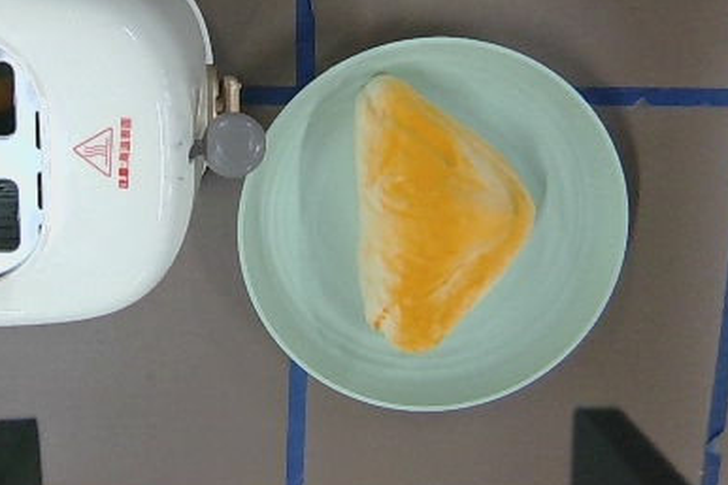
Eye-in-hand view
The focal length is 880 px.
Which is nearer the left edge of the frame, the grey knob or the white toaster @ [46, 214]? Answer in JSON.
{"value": "the white toaster"}
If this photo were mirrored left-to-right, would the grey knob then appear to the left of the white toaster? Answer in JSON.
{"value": "yes"}
